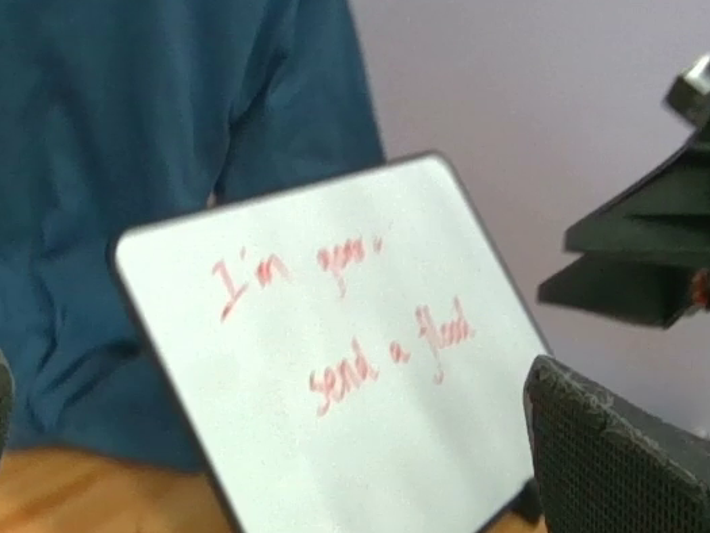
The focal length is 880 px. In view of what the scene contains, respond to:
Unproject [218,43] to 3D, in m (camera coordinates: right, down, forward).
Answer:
(-0.108, -0.173, 0.676)

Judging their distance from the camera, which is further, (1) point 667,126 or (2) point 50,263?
(1) point 667,126

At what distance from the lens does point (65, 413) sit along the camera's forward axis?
63.8cm

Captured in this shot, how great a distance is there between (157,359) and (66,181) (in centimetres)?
25.1

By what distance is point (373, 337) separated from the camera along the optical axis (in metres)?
0.672

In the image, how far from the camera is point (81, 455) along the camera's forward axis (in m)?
0.646

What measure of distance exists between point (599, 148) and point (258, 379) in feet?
1.629

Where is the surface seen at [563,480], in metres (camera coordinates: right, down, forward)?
(0.030, 0.031, 0.132)

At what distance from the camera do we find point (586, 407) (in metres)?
0.124

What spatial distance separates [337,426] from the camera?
0.608 m

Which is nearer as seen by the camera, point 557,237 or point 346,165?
point 346,165

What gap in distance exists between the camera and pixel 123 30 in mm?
646

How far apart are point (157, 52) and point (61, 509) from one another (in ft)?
1.124

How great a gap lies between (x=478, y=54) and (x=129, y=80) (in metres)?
0.432

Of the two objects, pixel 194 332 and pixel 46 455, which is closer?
pixel 194 332

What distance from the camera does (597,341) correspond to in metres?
0.968

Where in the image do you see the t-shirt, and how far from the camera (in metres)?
[4, 110], 0.650 metres

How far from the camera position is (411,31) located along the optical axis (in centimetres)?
99.7
